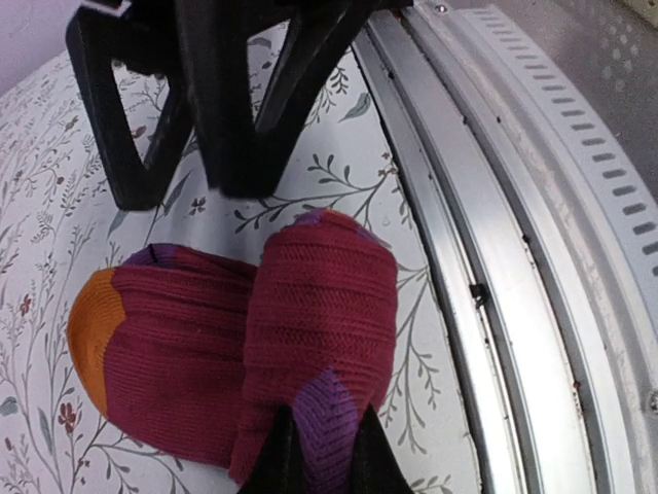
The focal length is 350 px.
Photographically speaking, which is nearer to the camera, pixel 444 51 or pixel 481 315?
pixel 481 315

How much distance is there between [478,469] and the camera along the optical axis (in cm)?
9.6

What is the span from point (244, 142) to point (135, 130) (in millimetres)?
197

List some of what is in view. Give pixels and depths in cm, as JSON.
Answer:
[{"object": "metal rail", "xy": [514, 257], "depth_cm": 12.9}, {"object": "maroon socks", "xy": [308, 309], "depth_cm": 9.1}]

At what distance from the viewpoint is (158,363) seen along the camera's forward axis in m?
0.12

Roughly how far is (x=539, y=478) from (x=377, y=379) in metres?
0.08

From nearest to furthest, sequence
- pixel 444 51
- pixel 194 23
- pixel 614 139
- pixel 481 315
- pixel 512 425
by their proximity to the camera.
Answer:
pixel 194 23 → pixel 512 425 → pixel 481 315 → pixel 614 139 → pixel 444 51

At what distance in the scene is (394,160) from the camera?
0.537 feet

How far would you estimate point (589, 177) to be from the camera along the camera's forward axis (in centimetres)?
13.6

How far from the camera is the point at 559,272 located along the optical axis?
0.12m

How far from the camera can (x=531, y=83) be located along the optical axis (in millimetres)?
170

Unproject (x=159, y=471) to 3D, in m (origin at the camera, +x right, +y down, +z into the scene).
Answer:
(-0.068, 0.095, 0.112)

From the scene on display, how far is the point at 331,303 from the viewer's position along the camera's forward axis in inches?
3.61

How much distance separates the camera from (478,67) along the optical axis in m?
0.18

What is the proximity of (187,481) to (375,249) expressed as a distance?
0.380 feet

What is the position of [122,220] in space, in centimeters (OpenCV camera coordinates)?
(-11.7, -1.2, 17.8)

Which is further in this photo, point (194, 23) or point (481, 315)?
point (481, 315)

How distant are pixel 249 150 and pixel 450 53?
0.603 ft
